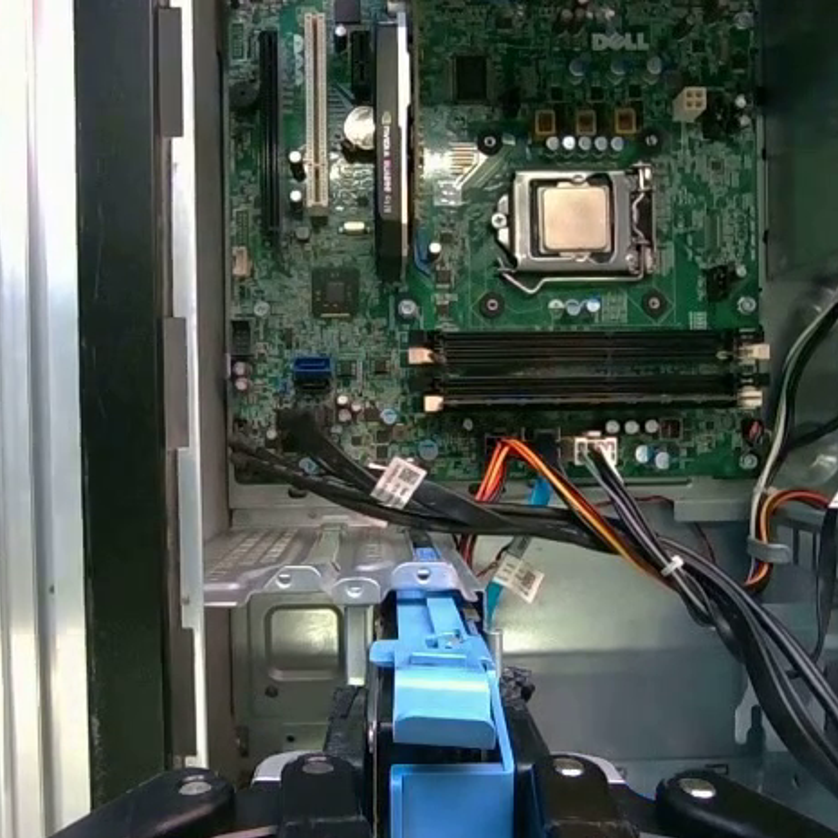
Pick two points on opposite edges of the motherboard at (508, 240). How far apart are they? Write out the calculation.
Physical size ≈ 24.5 cm
Endpoints: (231, 240), (759, 240)
Apparent size = 759 - 231 = 528 px
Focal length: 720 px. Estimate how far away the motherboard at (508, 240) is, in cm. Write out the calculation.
Depth = focal length · physical size / apparent size = 720 · 24.5 / 528 = 33.4 cm
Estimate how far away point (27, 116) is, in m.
0.339
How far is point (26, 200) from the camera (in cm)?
33.9
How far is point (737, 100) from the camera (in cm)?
32.2
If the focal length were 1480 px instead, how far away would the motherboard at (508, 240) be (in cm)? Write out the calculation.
Depth = focal length · physical size / apparent size = 1480 · 24.5 / 528 = 68.7 cm
